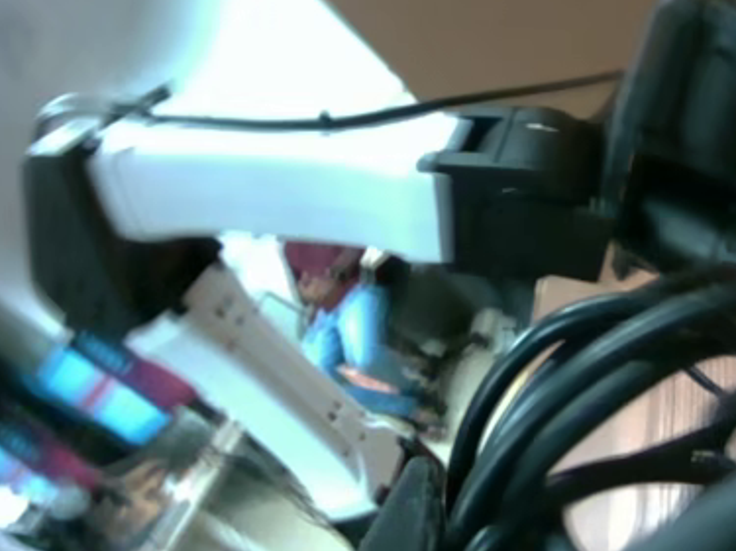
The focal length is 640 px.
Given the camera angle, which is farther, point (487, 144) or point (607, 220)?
point (487, 144)

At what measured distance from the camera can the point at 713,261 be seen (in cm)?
23.4

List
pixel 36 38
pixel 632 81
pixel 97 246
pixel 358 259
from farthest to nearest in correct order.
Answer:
pixel 36 38
pixel 358 259
pixel 97 246
pixel 632 81

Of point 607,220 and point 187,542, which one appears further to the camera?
point 187,542

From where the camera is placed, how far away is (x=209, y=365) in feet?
1.295

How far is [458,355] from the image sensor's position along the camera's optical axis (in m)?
2.582

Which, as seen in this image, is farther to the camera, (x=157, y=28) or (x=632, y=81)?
(x=157, y=28)

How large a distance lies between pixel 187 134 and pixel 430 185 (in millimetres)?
122

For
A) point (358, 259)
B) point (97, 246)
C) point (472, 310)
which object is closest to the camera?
point (97, 246)

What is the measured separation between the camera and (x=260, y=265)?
12.324ft

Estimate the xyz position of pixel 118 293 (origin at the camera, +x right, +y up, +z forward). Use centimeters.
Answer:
(-12.7, -0.9, 35.3)

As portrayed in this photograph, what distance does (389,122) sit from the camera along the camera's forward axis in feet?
0.967

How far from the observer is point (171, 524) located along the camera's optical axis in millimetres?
1658

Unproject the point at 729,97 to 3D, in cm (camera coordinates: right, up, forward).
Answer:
(13.2, 6.6, 21.4)

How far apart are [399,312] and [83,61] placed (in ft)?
6.140

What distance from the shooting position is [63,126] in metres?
0.330

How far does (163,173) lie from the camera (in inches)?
12.46

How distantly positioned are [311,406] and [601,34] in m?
0.602

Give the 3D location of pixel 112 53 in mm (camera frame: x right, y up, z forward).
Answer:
(-1139, 1010, 3049)

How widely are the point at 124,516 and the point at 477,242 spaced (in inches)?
68.94

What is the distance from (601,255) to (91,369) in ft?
6.126

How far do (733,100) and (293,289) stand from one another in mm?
3050

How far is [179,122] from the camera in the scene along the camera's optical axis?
321 millimetres
